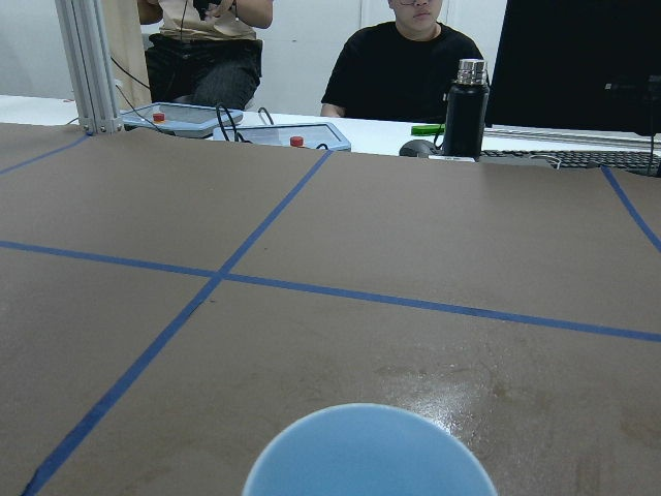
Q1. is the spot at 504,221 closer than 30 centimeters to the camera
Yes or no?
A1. No

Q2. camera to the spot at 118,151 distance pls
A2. 73.3 centimeters

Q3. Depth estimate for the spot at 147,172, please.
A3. 65.2 centimeters

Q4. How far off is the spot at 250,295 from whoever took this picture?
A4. 39.2 centimeters

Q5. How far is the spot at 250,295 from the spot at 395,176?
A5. 33.4 centimeters

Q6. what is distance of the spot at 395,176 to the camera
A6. 65.5 centimeters

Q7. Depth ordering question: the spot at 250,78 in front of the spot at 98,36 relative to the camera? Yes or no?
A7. No

